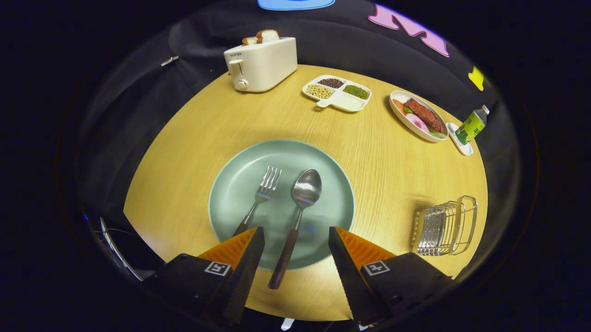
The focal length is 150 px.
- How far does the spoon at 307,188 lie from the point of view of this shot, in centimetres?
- Approximately 20.8 centimetres.
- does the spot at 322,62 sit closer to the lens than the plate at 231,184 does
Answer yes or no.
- no
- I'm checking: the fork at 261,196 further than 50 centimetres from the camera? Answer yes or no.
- no
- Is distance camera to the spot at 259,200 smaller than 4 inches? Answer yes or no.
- no
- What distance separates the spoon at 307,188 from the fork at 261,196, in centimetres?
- I get 6.8 centimetres.
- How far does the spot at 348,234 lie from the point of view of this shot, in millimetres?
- 124 millimetres, roughly.
